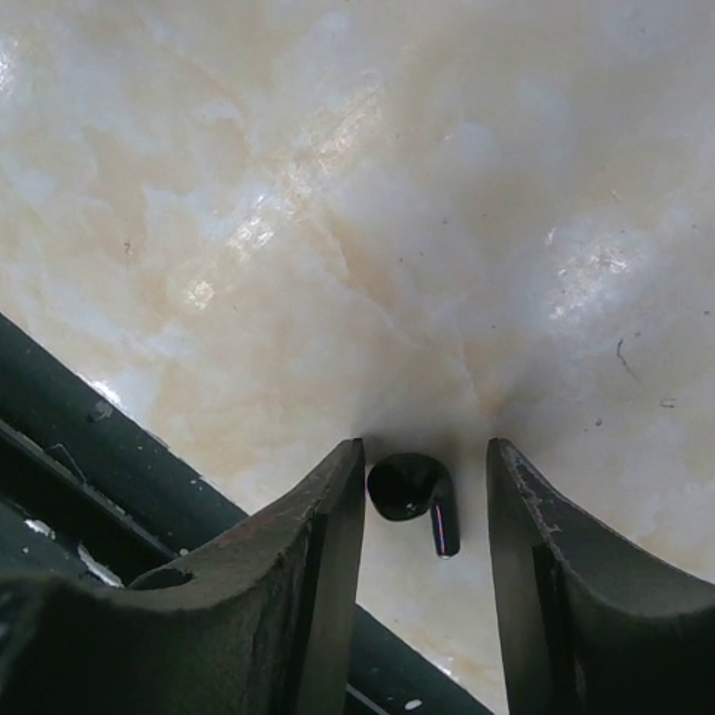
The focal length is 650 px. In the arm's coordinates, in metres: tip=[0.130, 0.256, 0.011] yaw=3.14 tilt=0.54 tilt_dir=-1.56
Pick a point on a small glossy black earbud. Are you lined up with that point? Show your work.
Small glossy black earbud: pixel (408, 477)
Spot straight below the gripper: (425, 450)
Error right in the picture ≈ -0.004 m
Error up in the picture ≈ -0.005 m
Picture right, in the arm's axes = (cos(yaw), sin(yaw)) = (cos(3.14), sin(3.14)) = (-1.000, 0.002)
Picture up, in the arm's axes = (-sin(yaw), cos(yaw)) = (-0.002, -1.000)
Move = error right × picture right + error up × picture up = -0.004 × (-1.000, 0.002) + (-0.005) × (-0.002, -1.000) = (0.004, 0.005) m
Goal = tip + move = (0.130, 0.256) + (0.004, 0.005) = (0.134, 0.261) m
Length of the move = √(0.004² + 0.005²) = 0.006 m
Lined up (within 0.02 m)? 0.006 < 0.02, so yes
